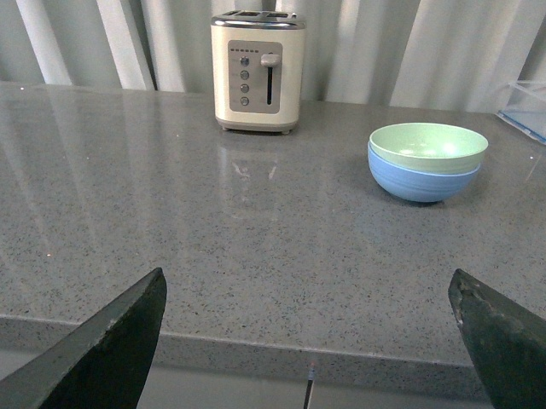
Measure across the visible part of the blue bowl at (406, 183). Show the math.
True size ≈ 11.0 cm
Edge pixels: (370, 168), (465, 186)
Size in pixels = √((465 - 370)² + (186 - 168)²) = 97 px
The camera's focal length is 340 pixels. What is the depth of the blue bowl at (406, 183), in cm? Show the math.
Depth = focal length × true size / size in pixels = 340 × 11.0 / 97 = 38.6 cm
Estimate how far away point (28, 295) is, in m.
0.281
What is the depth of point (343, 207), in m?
0.412
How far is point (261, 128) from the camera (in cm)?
58.5
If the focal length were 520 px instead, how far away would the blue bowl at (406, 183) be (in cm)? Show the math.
Depth = focal length × true size / size in pixels = 520 × 11.0 / 97 = 59.0 cm
